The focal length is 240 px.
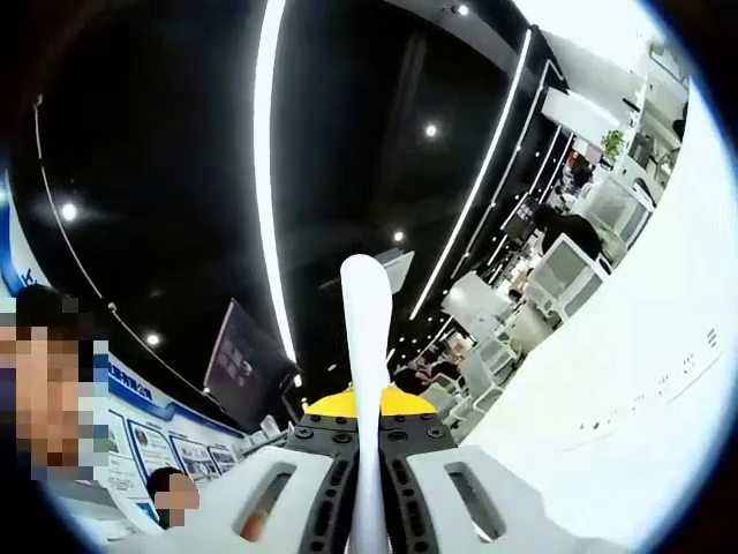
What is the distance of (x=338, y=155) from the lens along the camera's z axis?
2272 mm

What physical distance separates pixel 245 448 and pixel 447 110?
22.942 ft

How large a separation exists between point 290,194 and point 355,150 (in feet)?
2.784

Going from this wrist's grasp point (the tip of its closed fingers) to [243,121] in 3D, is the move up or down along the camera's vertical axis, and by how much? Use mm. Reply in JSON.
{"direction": "up", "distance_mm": 1353}

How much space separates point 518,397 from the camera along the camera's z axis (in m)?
0.544

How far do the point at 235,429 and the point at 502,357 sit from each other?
17.961 ft

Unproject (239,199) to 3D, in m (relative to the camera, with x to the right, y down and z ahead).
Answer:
(-1.205, -0.751, 1.922)

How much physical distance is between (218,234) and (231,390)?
168.7 cm

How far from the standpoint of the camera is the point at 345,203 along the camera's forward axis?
2.761 meters

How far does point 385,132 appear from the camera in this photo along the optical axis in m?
2.387

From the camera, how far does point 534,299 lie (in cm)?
287.1

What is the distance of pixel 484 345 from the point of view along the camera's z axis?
3.234 meters

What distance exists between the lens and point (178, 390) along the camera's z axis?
8.127 ft

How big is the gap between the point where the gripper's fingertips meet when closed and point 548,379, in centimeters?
58.5

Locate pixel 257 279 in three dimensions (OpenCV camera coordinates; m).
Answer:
(-1.319, -0.006, 2.648)

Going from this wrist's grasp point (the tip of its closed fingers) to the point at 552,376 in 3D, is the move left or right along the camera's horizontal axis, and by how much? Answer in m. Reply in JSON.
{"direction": "right", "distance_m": 0.444}

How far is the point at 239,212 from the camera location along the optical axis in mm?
2004

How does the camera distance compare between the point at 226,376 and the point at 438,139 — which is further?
the point at 438,139

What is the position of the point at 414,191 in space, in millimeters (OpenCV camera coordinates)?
(653, -1303, 3330)

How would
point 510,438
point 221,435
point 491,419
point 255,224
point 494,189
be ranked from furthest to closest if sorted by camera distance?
point 494,189 > point 221,435 > point 255,224 > point 491,419 > point 510,438

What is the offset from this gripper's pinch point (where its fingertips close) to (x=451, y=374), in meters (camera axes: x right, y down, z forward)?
(1.478, 1.660, 3.889)

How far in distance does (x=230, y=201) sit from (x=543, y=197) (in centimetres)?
719.8

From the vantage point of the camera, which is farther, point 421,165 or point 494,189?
point 494,189

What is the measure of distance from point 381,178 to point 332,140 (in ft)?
2.891

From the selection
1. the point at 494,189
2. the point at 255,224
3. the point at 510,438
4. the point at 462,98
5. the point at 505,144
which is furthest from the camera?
the point at 494,189

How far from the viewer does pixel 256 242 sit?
2.347 metres

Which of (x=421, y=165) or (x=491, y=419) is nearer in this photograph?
(x=491, y=419)
